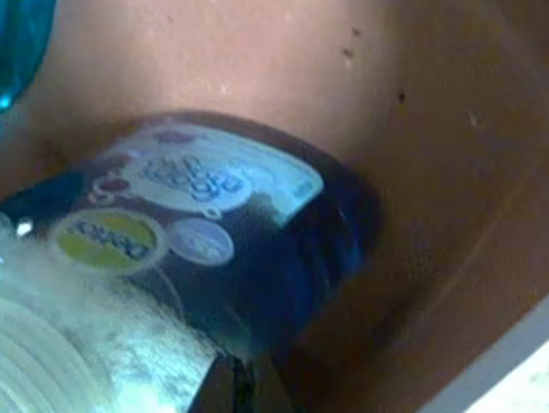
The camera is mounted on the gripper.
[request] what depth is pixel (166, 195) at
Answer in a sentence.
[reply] Seen from the camera, pixel (166, 195) lies at a depth of 145 mm.
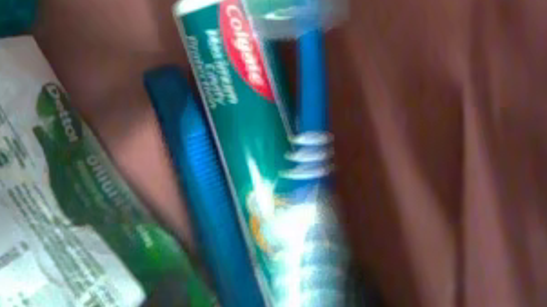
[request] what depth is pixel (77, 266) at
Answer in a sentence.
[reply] Seen from the camera, pixel (77, 266) lies at a depth of 134 mm.
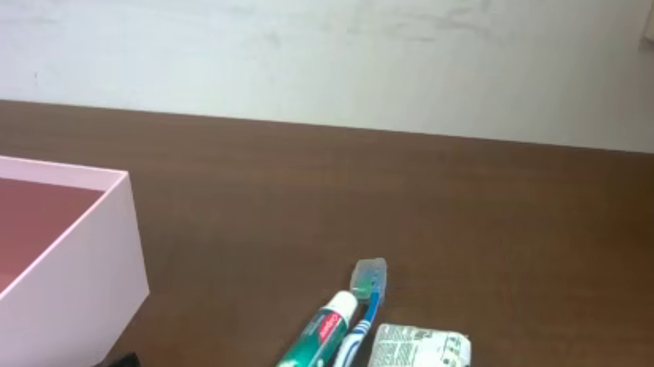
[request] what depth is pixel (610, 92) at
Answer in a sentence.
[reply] Seen from the camera, pixel (610, 92) lies at a depth of 583 mm.
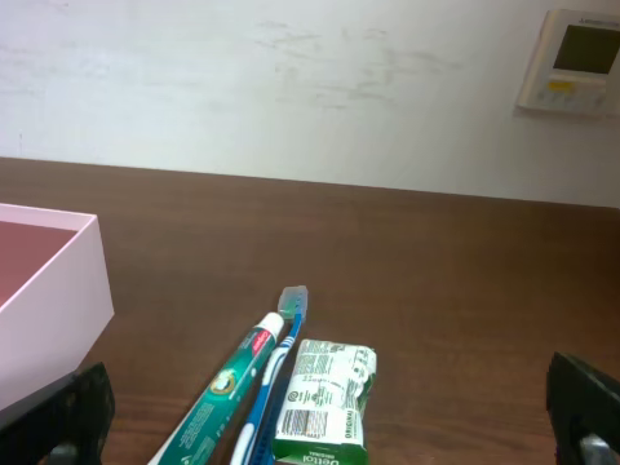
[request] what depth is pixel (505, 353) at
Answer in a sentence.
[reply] Seen from the camera, pixel (505, 353) lies at a depth of 357 mm.
